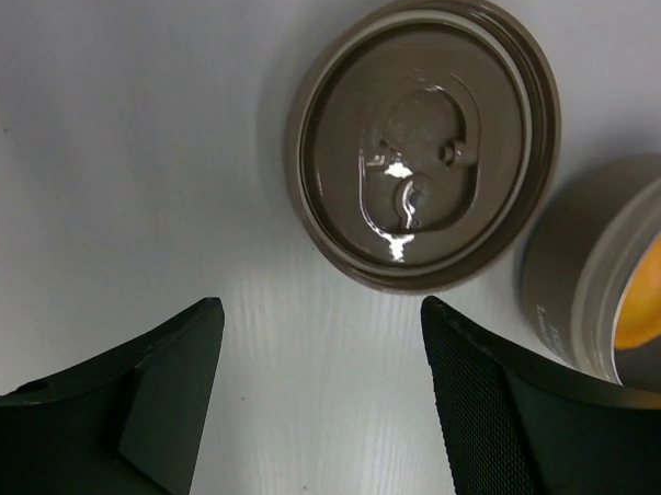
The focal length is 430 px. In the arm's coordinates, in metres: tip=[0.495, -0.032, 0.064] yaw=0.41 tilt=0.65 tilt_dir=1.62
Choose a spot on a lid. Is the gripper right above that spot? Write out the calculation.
Lid: at (423, 126)
Where the gripper would land: (295, 274)
Offset right in the picture ≈ 0.054 m
Offset up in the picture ≈ 0.062 m
Picture right, in the arm's axes = (cos(yaw), sin(yaw)) = (cos(0.41), sin(0.41)) = (0.917, 0.399)
Picture up, in the arm's axes = (-sin(yaw), cos(yaw)) = (-0.399, 0.917)
Move = offset right × picture right + offset up × picture up = 0.054 × (0.917, 0.399) + 0.062 × (-0.399, 0.917) = (0.025, 0.078) m
Target = tip + move = (0.495, -0.032) + (0.025, 0.078) = (0.520, 0.046) m
Length of the move = √(0.025² + 0.078²) = 0.082 m
Lined up (within 0.02 m)? 0.082 ≥ 0.02, so no
